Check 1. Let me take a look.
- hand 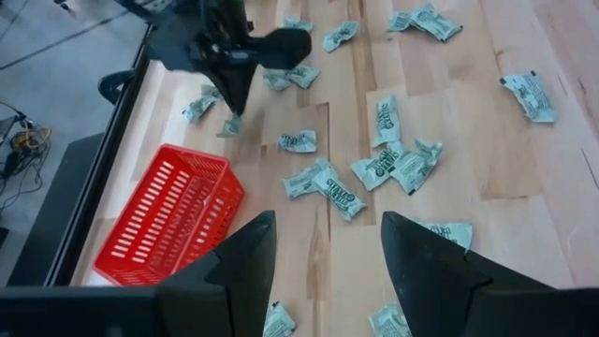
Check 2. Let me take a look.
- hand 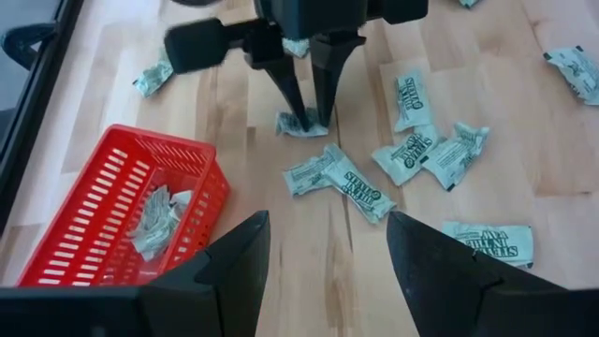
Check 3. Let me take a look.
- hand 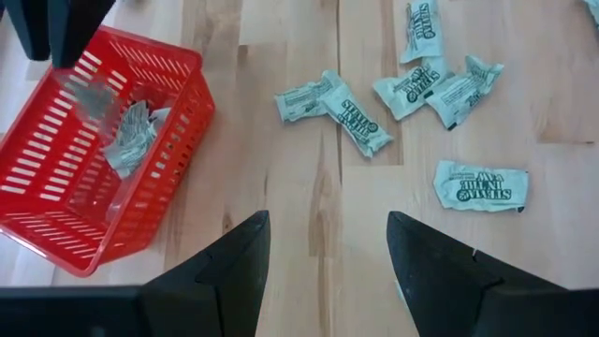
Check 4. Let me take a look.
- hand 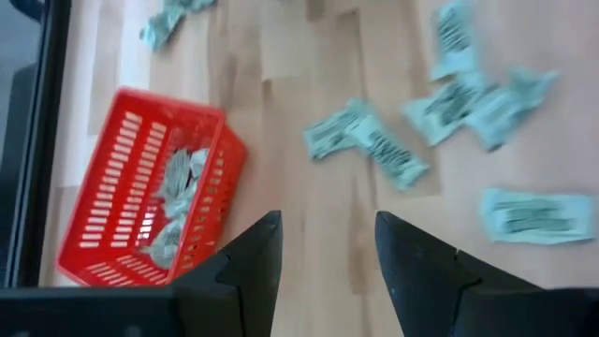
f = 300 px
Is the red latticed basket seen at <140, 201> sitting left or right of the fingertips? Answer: left
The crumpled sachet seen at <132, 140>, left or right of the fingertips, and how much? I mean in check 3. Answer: 14.2 centimetres left
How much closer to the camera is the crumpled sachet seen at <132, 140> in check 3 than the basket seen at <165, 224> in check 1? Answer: 13.3 centimetres
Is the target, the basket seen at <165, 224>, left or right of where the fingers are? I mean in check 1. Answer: left
